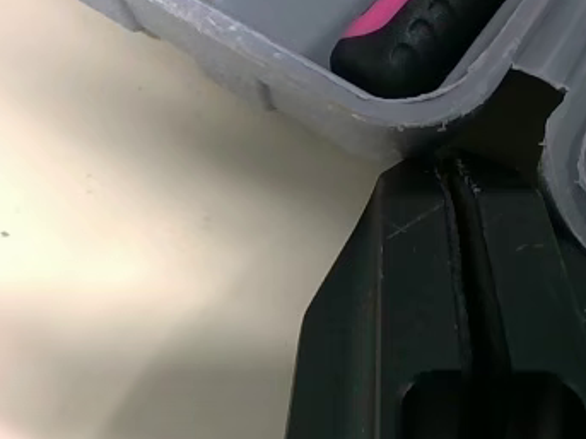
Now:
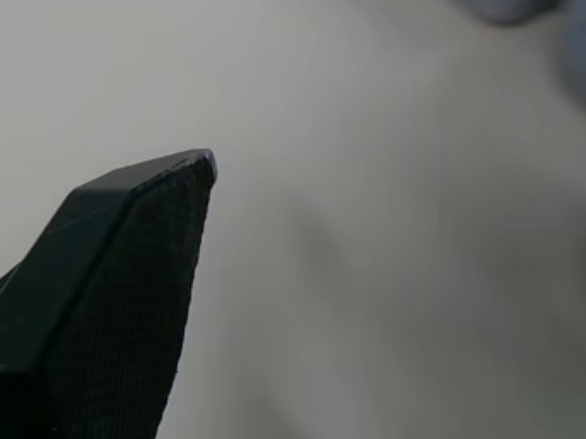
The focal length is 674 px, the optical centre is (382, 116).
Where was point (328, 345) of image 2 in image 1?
out of view
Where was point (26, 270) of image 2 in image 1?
on the gripper
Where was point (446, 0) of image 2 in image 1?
[283, 150]
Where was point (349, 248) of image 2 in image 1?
out of view
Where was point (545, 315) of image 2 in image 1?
out of view
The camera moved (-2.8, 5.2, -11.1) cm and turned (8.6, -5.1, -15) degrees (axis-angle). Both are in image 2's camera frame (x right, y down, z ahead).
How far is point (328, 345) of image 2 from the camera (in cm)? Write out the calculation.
Match in image 1: out of view, so can't triangulate
Estimated depth ≈ 14.1 cm
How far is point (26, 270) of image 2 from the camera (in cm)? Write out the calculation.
Match in image 1: it moves with the camera, so can't triangulate
Estimated depth ≈ 6.4 cm
